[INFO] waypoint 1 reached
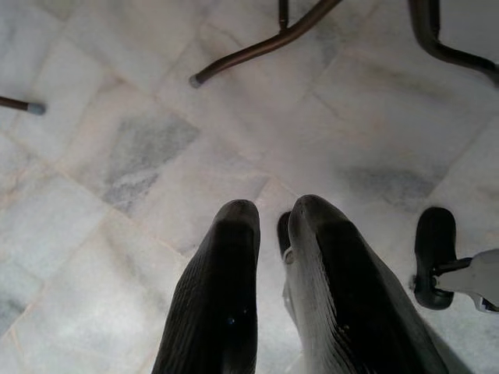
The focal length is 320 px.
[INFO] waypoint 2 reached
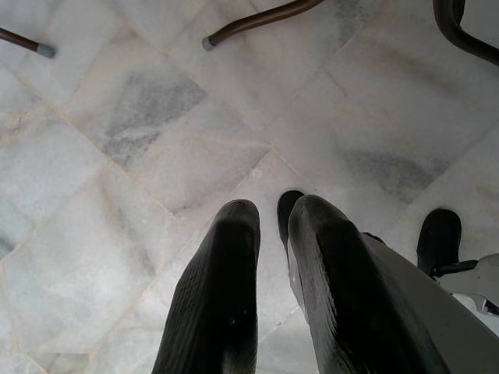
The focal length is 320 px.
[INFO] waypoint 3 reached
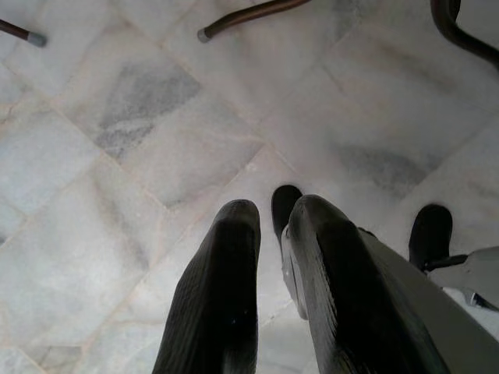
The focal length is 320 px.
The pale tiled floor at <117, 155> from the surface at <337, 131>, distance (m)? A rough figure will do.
Approximately 0.47 metres.
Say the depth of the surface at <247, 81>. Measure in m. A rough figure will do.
Approximately 0.66 metres.
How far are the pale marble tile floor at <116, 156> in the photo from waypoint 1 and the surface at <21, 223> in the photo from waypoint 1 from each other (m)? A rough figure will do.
Approximately 0.27 metres.
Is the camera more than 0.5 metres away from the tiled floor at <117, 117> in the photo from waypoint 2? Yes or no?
Yes.
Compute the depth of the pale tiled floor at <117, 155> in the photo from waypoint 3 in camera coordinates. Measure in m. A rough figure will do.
Approximately 0.68 metres.
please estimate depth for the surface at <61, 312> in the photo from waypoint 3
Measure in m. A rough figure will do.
Approximately 0.70 metres.
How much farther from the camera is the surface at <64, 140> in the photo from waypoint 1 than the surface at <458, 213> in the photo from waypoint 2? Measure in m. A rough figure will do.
0.09 metres.
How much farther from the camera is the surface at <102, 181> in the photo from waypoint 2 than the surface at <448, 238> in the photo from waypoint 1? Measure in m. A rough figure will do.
0.10 metres.
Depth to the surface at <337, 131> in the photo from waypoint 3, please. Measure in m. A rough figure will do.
Approximately 0.65 metres.
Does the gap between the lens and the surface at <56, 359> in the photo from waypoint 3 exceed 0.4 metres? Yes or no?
Yes.
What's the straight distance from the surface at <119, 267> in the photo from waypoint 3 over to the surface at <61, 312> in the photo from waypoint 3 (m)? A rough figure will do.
Approximately 0.17 metres.
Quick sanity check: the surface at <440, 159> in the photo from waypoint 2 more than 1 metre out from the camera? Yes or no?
No.
